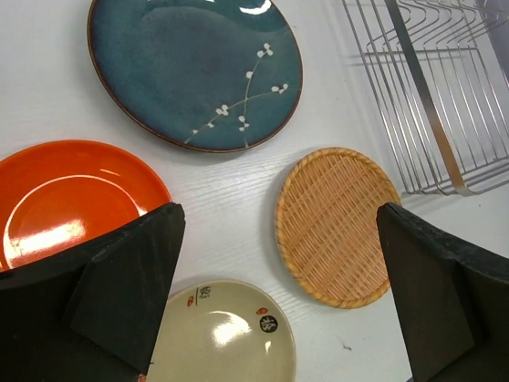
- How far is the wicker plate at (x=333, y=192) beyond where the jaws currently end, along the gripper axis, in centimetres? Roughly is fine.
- About 15 centimetres along the axis.
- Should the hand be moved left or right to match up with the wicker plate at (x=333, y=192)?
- I'm going with right.
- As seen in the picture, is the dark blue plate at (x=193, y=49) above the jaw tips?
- Yes.
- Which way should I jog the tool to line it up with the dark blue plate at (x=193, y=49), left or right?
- It's left for the dark blue plate at (x=193, y=49).
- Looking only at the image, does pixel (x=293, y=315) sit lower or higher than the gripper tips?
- In the image, pixel (x=293, y=315) appears lower than the gripper tips.
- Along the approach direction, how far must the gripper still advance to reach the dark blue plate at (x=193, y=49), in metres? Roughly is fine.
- 0.25 metres or so.
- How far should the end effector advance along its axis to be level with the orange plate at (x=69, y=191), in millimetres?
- It's 86 millimetres.
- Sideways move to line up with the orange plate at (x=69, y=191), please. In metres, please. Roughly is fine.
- 0.18 metres to the left, roughly.
